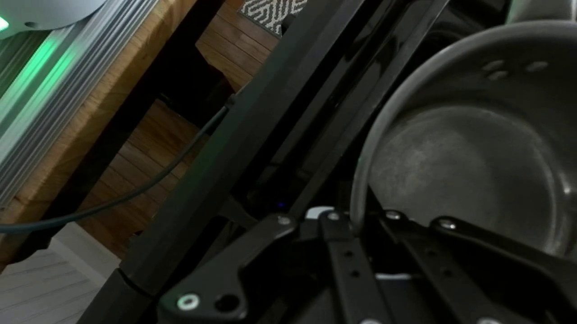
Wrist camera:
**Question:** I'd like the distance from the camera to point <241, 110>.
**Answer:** Approx. 22.5 cm.

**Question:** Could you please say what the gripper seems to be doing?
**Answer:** Gripping or reaching for a metal container's rim.

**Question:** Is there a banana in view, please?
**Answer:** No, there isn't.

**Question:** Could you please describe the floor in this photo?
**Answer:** The floor is brown wood planks, with part of a patterned rug visible near the top.

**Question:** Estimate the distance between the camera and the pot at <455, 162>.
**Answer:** Approx. 20.7 cm.

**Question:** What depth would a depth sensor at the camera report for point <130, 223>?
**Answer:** Approx. 116.8 cm.

